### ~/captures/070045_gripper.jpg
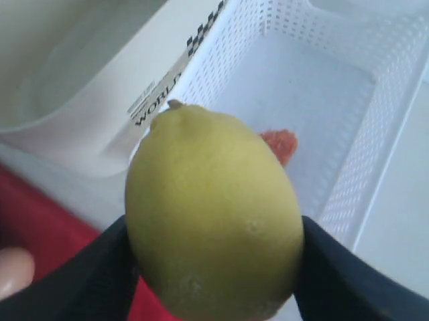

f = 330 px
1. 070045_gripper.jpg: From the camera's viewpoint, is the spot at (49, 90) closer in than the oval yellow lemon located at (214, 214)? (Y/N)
N
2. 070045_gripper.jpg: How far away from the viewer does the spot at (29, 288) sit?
7.2 centimetres
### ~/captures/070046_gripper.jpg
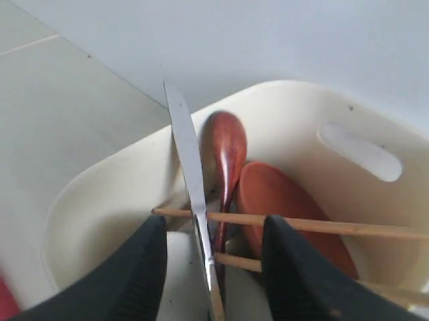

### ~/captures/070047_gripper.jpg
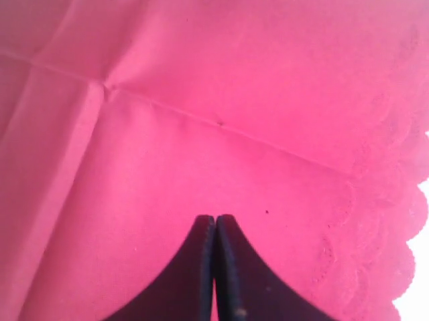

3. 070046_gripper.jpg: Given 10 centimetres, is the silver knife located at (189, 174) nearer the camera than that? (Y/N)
N
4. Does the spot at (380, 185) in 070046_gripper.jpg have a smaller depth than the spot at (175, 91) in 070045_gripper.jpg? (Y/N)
N
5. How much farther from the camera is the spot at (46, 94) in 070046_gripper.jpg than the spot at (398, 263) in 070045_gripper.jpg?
25.1 centimetres
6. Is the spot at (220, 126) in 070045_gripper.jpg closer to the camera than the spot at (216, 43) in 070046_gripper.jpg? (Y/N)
Y
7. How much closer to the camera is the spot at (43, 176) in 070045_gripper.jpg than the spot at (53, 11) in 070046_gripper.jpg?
30.9 centimetres
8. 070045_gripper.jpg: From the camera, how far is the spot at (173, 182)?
8.8 centimetres
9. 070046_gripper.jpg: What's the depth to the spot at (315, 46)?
26.7 centimetres
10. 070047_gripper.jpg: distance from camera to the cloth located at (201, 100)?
21.5 centimetres
